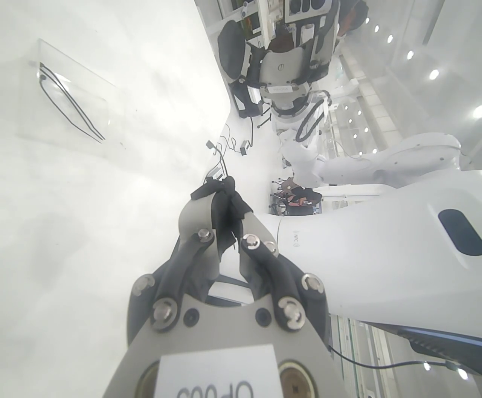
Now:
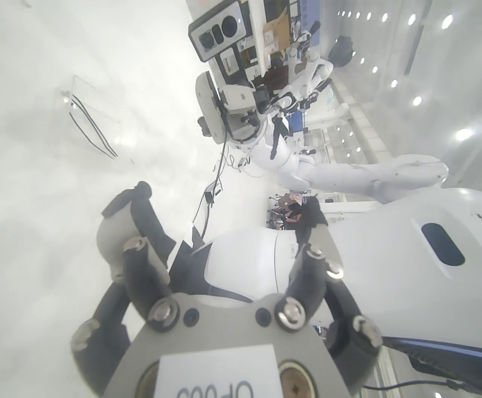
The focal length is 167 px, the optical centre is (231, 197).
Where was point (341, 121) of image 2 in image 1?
[350, 99]
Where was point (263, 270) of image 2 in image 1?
hidden
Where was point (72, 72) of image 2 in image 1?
[41, 39]
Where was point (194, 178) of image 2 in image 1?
[193, 163]
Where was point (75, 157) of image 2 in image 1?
[54, 140]
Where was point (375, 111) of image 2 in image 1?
[387, 87]
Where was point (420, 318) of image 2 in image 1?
[429, 308]
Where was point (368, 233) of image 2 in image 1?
[377, 219]
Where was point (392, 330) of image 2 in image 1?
[398, 318]
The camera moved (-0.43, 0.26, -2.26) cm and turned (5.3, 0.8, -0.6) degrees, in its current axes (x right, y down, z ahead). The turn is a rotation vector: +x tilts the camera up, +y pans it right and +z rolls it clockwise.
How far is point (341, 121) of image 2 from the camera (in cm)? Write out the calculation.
In image 1: (350, 99)
Lens distortion: small
With the camera's turn undone = (350, 99) rotated by (-5.3, -0.8, 0.6) degrees = (342, 121)
Disparity in x = 342 - 341 = 1 px, too small to triangulate
Depth ≈ 531.3 cm
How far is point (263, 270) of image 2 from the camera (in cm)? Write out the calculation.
In image 1: hidden, so can't triangulate
Depth ≈ 38.2 cm
